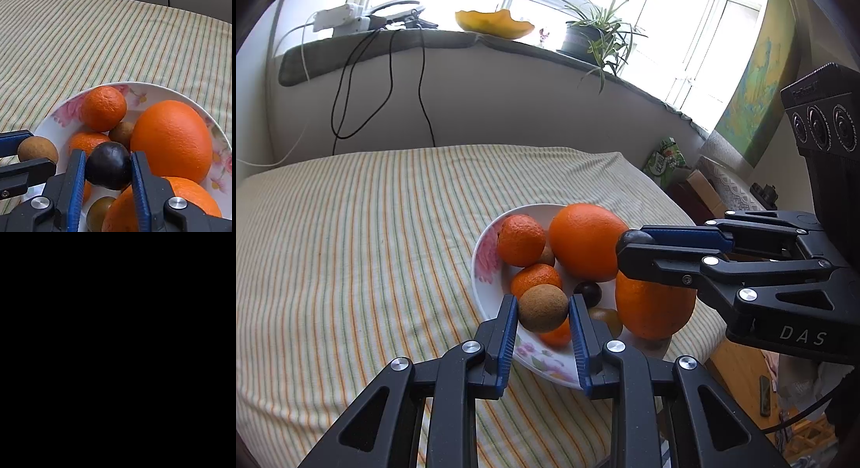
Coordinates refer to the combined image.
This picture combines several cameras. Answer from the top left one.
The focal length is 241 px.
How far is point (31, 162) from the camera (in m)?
0.132
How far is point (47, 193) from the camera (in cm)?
8.4
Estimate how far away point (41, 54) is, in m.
0.308
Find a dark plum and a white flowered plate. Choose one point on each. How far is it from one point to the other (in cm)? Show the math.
Dark plum: at (108, 165), depth ~ 10.7 cm
White flowered plate: at (229, 162), depth ~ 17.8 cm
Gap across the image ~ 10.6 cm
Depth gap = 17.8 - 10.7 = 7.1 cm
Total distance = sqrt(gap across the image**2 + depth gap**2) = sqrt(10.6**2 + 7.1**2) = 12.8 cm
